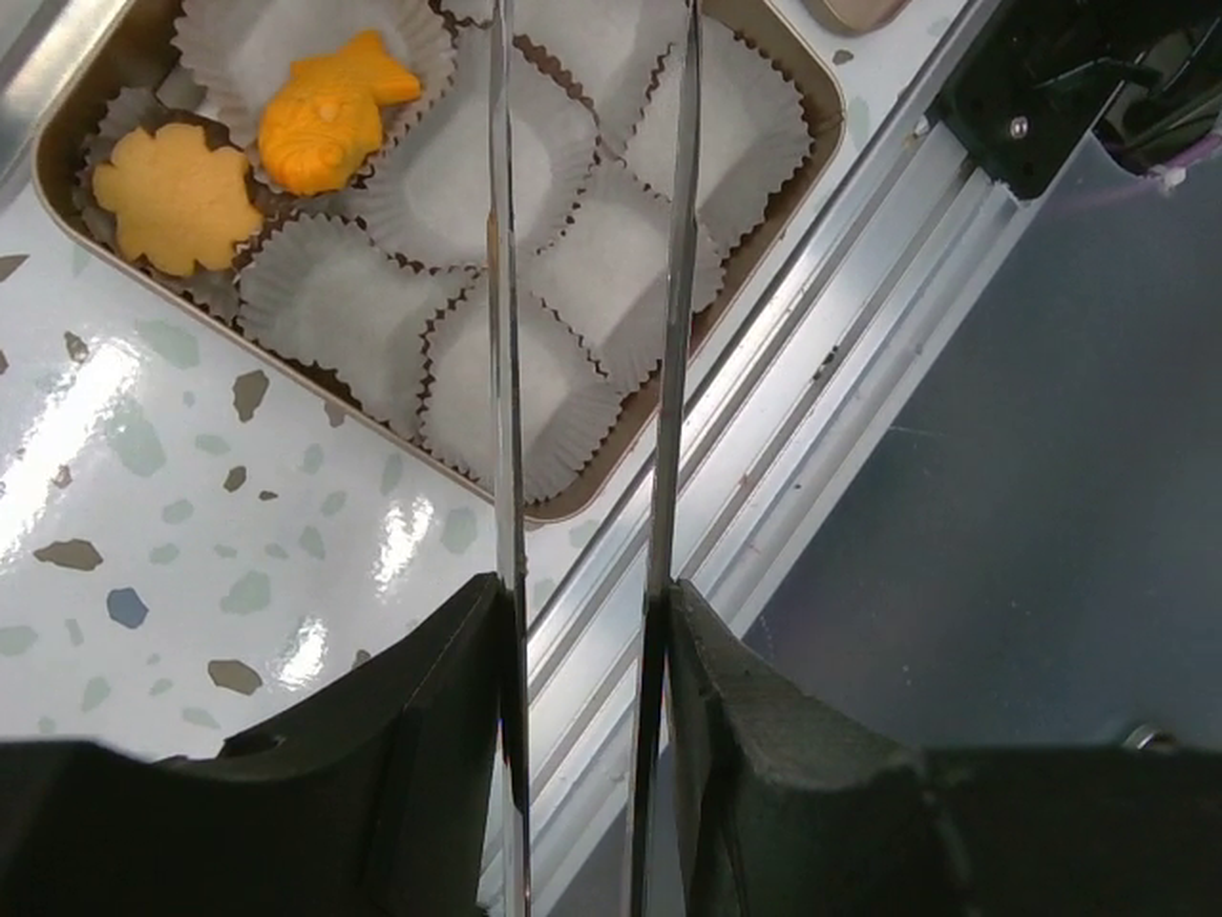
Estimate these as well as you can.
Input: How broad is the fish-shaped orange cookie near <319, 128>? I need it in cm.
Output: That'd be about 3.7 cm.
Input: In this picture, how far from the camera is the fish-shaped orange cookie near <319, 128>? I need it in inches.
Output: 8.9 in, roughly.
